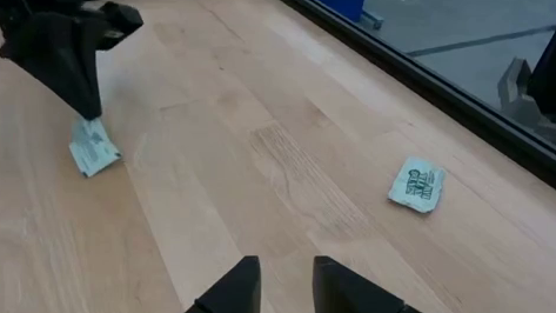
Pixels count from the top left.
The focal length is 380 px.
Query: Counting objects from the left edge of the photo, would the thin pale green packet @ (x=416, y=186) be counted before the green-and-white packet @ (x=95, y=152)?
Result: No.
Query: To centre the green-and-white packet @ (x=95, y=152) in the photo, should the green-and-white packet @ (x=95, y=152) be slid right or left, as seen from the camera?
Result: Right.
Query: Which way, left or right, should you tell someone standing behind the camera and facing the same way to turn so the thin pale green packet @ (x=416, y=186) is straight ahead?
Result: Right.
